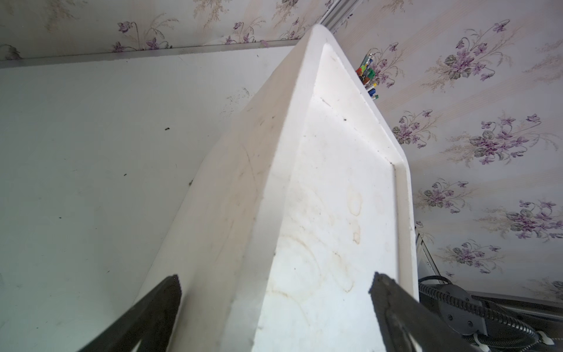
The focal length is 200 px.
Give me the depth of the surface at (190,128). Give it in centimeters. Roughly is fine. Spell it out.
thirty-six centimetres

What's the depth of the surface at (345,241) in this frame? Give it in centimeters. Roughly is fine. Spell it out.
seventeen centimetres

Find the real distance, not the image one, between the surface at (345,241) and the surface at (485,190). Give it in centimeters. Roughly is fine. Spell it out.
seventy centimetres

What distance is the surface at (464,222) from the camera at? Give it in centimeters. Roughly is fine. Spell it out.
sixty-five centimetres

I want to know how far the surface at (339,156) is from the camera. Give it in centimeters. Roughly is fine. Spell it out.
nineteen centimetres

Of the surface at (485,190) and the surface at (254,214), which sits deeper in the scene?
the surface at (485,190)

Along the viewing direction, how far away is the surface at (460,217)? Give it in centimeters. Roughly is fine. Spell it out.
sixty-six centimetres

